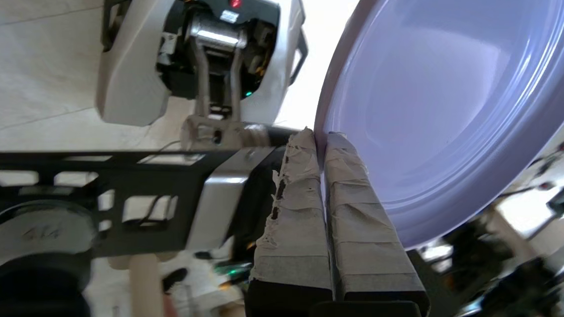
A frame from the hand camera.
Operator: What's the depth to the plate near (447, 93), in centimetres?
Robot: The plate near (447, 93) sits about 18 cm away.
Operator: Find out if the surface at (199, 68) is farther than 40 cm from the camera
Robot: Yes
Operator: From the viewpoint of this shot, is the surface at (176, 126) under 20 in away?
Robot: No
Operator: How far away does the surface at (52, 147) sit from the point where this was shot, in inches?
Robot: I'd say 51 in.
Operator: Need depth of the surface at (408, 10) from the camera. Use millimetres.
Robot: Close to 137 mm.
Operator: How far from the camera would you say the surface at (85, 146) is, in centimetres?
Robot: Approximately 130 cm.
